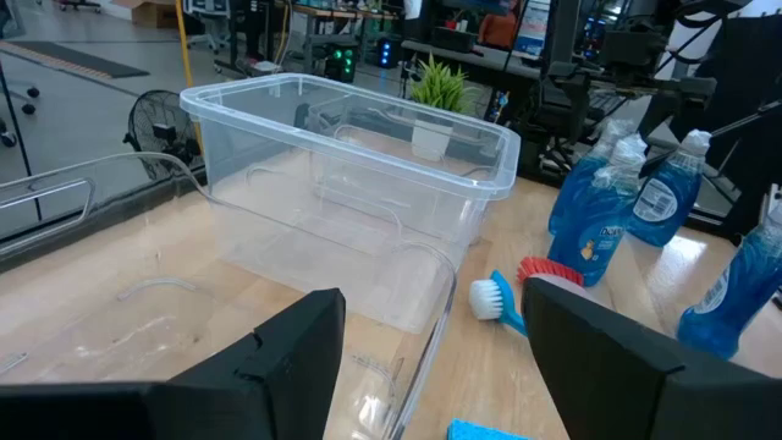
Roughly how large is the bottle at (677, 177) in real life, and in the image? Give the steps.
Actual size: about 16.7 cm
Endpoints: (644, 239), (703, 131)
Size in pixels = sqrt((703 - 644)^2 + (239 - 131)^2) = 123 px
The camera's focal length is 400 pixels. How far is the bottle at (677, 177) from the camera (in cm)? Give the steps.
Depth = focal length * actual size / size in pixels = 400 * 16.7 / 123 = 54.3 cm
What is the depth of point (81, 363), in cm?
25.8
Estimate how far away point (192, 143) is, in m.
1.787
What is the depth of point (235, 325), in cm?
31.0
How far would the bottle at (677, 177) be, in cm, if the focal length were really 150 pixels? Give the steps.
Depth = focal length * actual size / size in pixels = 150 * 16.7 / 123 = 20.4 cm
